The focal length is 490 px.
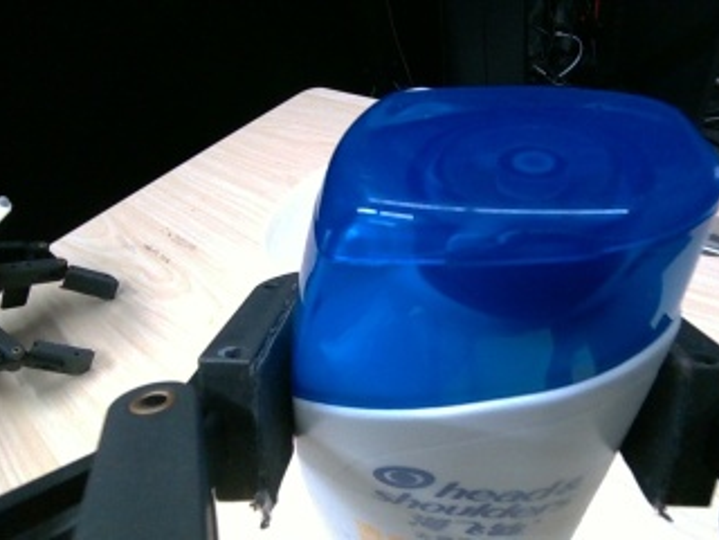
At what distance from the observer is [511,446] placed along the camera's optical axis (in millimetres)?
67

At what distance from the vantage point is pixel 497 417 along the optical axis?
6.4 centimetres

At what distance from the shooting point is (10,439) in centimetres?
36.7

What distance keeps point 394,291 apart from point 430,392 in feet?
0.05

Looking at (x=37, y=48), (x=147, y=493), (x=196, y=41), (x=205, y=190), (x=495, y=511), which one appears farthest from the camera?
(x=196, y=41)

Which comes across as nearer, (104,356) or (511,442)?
(511,442)

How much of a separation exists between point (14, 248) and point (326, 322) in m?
0.43

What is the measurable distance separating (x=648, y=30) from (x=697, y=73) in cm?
18.9

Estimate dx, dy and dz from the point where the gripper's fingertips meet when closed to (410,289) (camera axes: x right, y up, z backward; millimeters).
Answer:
(-11, 6, 52)

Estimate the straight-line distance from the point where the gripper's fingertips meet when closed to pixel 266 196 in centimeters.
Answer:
42.7

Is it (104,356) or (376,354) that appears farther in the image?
(104,356)

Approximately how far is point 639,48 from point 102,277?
1.46m

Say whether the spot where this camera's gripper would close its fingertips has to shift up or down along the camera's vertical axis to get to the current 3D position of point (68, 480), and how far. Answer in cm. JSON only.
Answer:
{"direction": "down", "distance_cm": 1.9}

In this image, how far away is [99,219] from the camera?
55.5 cm

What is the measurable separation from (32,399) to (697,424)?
1.459 feet

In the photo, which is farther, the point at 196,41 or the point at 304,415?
the point at 196,41

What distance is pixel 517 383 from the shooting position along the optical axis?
0.06 m

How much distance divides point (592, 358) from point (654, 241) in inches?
0.65

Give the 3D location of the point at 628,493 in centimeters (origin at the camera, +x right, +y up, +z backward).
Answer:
(13.8, -11.5, -24.0)

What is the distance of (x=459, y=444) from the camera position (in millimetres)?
67

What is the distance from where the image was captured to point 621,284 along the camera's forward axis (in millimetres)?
56

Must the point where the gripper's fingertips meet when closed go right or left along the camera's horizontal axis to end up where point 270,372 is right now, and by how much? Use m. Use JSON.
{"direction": "left", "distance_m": 0.031}

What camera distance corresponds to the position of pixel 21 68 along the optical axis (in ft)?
2.55

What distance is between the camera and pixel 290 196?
0.32 m

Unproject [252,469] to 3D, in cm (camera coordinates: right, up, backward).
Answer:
(-1.6, -3.0, -7.4)

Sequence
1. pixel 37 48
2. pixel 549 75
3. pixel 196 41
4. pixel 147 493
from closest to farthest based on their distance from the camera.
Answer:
pixel 147 493 < pixel 37 48 < pixel 196 41 < pixel 549 75

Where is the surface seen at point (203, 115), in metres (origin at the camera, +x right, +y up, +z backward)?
(-0.309, 0.307, -0.997)
